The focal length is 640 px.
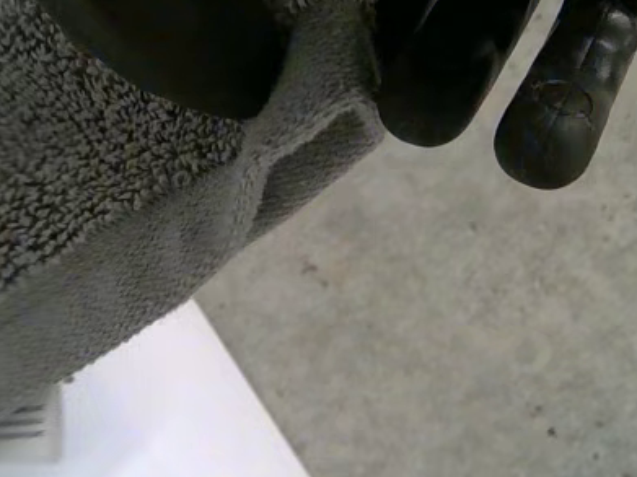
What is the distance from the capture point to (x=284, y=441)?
0.60 metres

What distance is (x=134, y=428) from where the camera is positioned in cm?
42.7

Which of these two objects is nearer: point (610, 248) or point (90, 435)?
point (90, 435)

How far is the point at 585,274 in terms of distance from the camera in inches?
20.83

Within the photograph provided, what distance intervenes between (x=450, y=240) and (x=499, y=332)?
90mm

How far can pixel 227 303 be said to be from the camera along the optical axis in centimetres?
59.3

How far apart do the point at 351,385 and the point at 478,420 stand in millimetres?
115

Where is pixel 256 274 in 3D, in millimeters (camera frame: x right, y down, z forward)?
(-55, 31, 583)

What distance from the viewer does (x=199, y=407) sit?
0.51 metres

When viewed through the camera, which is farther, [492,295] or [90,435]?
[492,295]

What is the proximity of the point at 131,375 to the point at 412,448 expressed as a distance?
0.869 ft

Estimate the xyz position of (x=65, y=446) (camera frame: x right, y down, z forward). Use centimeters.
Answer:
(-13.9, 11.5, 36.8)

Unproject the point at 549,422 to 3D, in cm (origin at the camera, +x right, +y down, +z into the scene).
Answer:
(19.9, 15.8, 55.6)

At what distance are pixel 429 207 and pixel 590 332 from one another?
17.1 centimetres

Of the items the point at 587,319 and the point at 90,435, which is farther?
the point at 587,319

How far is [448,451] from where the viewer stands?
0.58m

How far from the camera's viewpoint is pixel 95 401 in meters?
0.41

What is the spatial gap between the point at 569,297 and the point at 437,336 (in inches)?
4.56

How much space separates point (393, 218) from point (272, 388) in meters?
0.19

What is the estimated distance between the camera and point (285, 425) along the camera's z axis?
0.60 metres

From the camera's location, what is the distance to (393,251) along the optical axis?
55.6cm
